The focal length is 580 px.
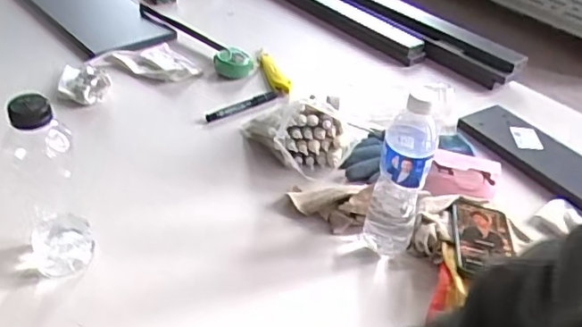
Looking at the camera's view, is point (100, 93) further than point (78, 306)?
Yes

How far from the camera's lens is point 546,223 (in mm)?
824

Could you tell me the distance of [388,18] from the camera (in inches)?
52.06

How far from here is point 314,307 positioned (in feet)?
2.259

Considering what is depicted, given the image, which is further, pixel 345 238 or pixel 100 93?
pixel 100 93

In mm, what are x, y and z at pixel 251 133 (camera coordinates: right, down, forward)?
(-65, -49, 943)

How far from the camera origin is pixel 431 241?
738mm

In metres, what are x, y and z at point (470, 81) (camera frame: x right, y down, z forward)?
(0.365, -0.166, 1.169)

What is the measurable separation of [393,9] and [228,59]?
0.480 metres

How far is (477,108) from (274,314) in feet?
2.021

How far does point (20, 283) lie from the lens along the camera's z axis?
69.1 centimetres

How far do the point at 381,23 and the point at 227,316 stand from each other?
828 millimetres

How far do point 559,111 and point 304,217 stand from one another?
1.894 ft

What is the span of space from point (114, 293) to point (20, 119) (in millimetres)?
236

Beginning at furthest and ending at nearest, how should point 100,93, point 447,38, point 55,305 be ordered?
point 447,38 → point 100,93 → point 55,305

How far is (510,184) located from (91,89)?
2.329 feet

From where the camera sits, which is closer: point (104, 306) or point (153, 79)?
point (104, 306)

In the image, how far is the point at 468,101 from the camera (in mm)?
1099

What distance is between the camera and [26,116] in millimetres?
576

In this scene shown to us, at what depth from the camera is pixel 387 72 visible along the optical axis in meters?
1.230

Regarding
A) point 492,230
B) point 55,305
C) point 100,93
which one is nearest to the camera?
point 55,305

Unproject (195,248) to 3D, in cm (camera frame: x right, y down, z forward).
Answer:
(-12.2, 11.0, 74.0)

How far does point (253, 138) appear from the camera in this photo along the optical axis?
0.949 m
